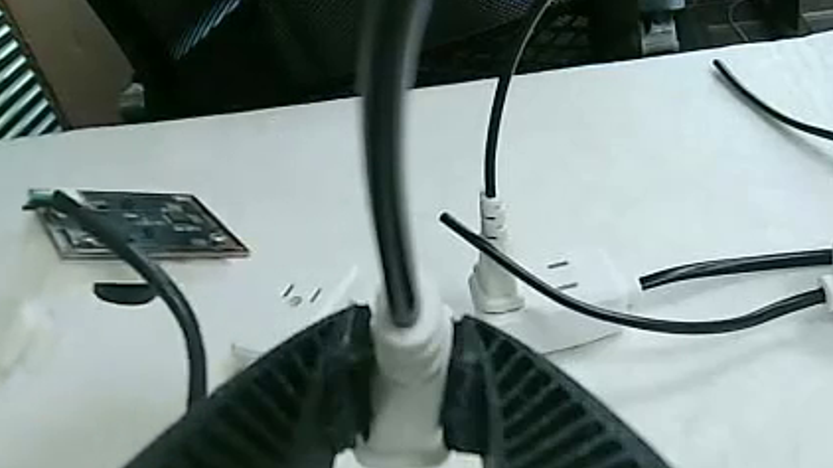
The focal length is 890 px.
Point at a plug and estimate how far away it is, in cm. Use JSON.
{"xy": [401, 415], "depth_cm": 12.5}
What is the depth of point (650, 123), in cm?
40.8
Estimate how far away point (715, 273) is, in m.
0.313
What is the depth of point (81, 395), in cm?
32.6
